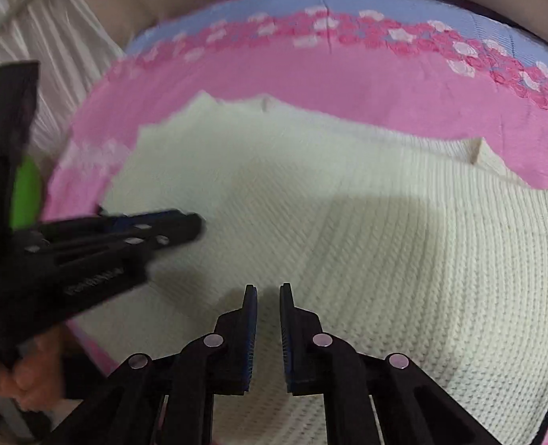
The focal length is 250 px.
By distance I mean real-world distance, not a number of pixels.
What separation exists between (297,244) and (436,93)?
207 mm

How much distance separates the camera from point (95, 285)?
0.09 m

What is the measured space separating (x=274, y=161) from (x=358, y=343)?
13.2 centimetres

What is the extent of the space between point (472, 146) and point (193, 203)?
0.24 m

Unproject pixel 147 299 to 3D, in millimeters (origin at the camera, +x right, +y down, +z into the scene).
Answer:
(-96, 57, 163)

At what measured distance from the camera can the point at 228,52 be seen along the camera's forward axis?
0.31 meters

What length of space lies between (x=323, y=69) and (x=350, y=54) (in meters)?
0.04

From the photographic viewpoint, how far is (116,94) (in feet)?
1.43

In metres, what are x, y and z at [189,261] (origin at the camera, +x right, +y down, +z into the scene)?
(-0.058, 0.026, 0.160)

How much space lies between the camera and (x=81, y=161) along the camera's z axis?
15.15 inches

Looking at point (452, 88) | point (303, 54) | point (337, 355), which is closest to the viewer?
point (337, 355)

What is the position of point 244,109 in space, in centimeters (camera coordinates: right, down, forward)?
(-2.7, -10.8, 21.7)

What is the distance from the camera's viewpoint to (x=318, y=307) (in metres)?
0.12

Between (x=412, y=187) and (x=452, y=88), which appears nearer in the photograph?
(x=412, y=187)

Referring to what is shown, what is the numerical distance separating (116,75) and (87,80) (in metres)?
0.13

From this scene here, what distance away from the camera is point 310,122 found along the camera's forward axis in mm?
192

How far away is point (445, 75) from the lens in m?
0.18

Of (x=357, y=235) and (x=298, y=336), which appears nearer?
(x=298, y=336)

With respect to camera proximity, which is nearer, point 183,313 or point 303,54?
point 183,313

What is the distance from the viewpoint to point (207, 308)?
0.14 m

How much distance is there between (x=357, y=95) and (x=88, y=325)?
34.5cm

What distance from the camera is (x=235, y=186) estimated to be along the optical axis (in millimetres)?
176

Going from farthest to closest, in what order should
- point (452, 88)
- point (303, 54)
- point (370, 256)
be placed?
point (303, 54), point (452, 88), point (370, 256)
